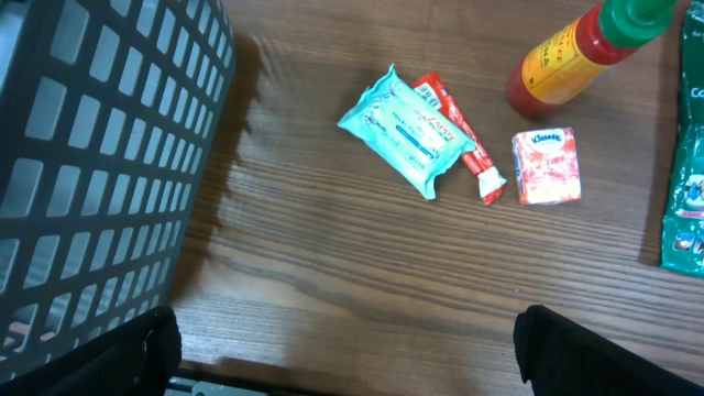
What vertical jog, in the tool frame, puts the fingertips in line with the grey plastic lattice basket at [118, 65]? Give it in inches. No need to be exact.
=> 2 in up
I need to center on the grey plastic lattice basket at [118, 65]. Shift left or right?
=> Left
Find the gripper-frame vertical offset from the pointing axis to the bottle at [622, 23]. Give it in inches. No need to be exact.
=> 3 in up
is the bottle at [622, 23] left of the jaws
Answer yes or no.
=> No
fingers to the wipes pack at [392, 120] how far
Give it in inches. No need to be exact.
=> 11 in
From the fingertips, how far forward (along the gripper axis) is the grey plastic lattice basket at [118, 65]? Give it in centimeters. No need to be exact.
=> 13 cm
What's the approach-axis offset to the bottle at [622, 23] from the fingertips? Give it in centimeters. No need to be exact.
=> 19 cm
